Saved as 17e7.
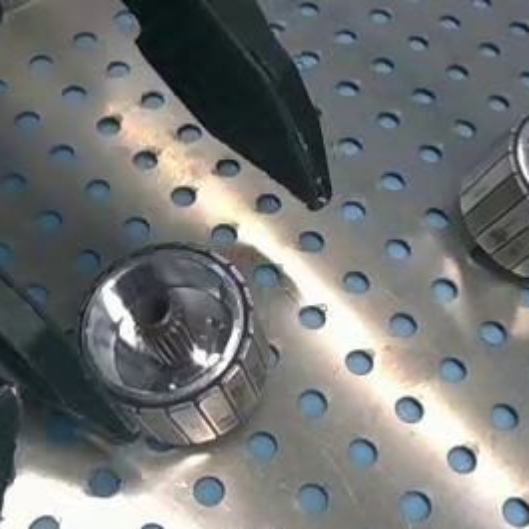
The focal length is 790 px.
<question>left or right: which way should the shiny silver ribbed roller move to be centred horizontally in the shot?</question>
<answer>Right</answer>
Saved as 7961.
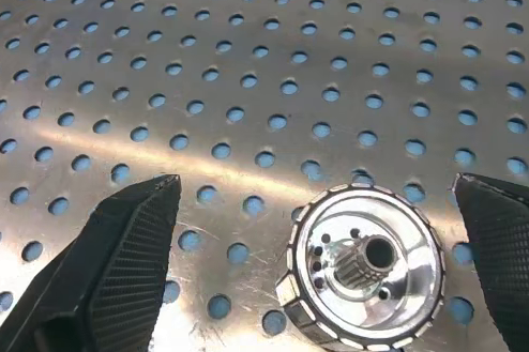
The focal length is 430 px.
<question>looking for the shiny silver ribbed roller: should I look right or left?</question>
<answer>Right</answer>
